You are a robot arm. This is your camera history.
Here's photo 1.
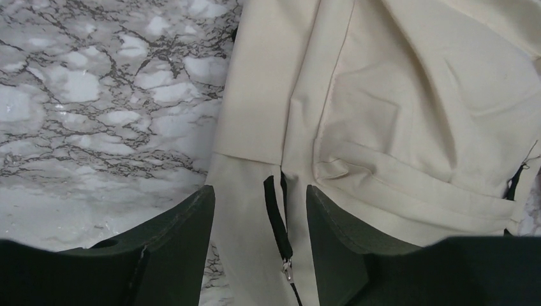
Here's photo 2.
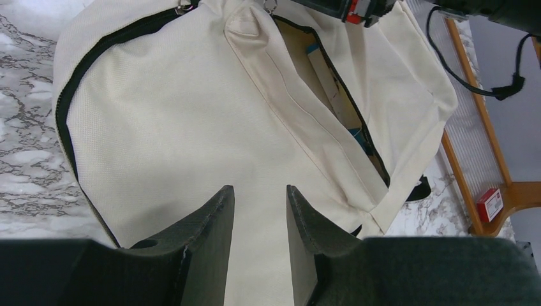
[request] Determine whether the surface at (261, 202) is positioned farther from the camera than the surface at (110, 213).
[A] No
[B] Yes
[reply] B
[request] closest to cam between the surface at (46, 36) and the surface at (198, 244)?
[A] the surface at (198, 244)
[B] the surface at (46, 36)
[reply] A
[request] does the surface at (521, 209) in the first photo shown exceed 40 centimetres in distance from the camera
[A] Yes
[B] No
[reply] B
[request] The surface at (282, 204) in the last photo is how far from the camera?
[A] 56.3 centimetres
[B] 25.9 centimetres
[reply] B
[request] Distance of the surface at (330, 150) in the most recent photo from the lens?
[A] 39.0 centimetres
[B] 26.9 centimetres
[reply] B
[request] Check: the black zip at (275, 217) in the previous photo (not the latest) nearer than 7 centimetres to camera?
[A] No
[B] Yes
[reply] A
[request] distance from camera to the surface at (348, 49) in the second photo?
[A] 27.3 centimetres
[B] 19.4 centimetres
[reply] A
